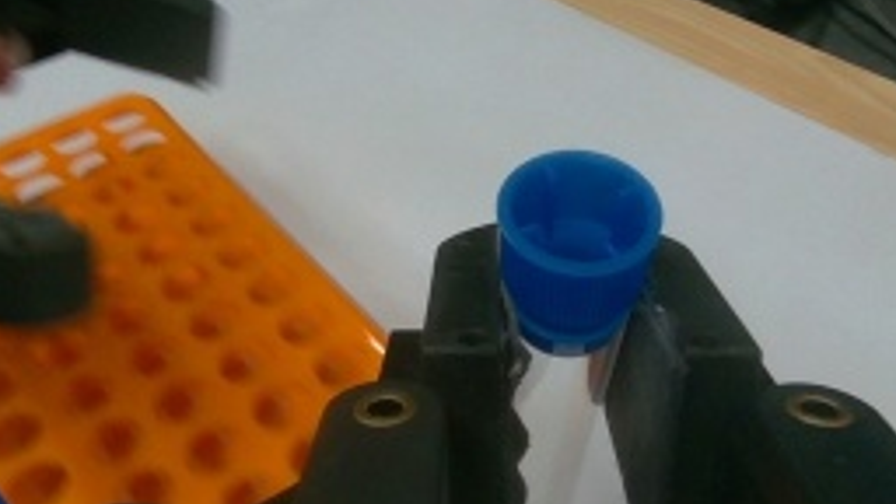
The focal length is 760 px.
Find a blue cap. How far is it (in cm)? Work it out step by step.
Pixel: (579, 204)
Endpoints: (579, 152), (579, 348)
Size in pixels = 348 − 152 = 196 px
Actual size ≈ 1.8 cm
Depth = focal length × actual size / size in pixels = 760 × 1.8 / 196 = 7.0 cm
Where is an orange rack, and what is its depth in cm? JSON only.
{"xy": [152, 400], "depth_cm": 23.4}
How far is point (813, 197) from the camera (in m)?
0.358
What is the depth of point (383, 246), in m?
0.347
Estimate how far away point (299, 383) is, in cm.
23.7
